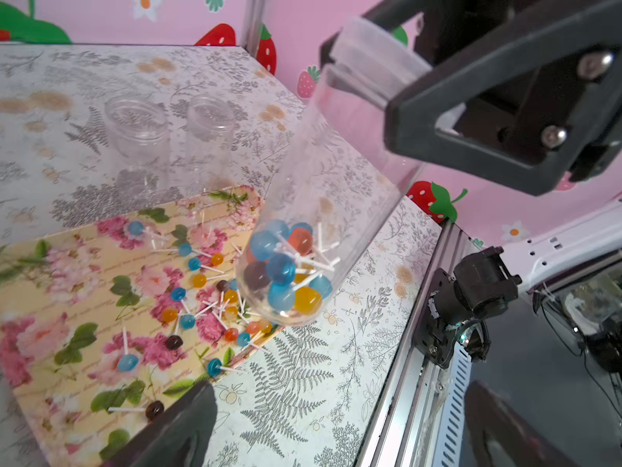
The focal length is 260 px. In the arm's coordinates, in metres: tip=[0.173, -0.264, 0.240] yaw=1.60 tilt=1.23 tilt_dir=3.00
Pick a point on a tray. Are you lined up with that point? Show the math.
Tray: pixel (80, 307)
Where the gripper would land, going straight down: (242, 450)
Gap right in the picture ≈ -0.179 m
Gap up in the picture ≈ 0.097 m
Picture right, in the arm's axes = (cos(yaw), sin(yaw)) = (cos(1.60), sin(1.60)) = (-0.029, 1.000)
Picture up, in the arm's axes = (-sin(yaw), cos(yaw)) = (-1.000, -0.029)
Move = gap right × picture right + gap up × picture up = -0.179 × (-0.029, 1.000) + 0.097 × (-1.000, -0.029) = (-0.092, -0.182) m
Goal = tip + move = (0.173, -0.264) + (-0.092, -0.182) = (0.081, -0.446) m
Length of the move = √((-0.092)² + (-0.182)²) = 0.204 m
Lined up (within 0.02 m)? 0.204 ≥ 0.02, so no
